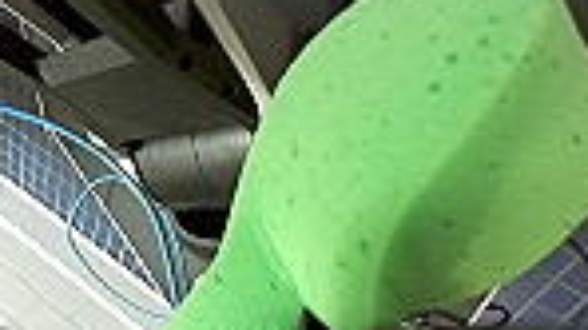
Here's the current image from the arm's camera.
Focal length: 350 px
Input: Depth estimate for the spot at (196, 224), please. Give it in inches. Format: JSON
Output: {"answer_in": 14.7}
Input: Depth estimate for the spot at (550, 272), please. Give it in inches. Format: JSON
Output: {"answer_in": 23.0}
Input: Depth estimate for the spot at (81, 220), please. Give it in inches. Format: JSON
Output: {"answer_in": 38.8}
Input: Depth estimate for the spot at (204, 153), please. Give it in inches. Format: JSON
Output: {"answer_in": 10.0}
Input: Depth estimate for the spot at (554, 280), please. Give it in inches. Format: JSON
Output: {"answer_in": 23.1}
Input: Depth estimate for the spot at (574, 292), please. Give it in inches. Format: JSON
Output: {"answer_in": 23.0}
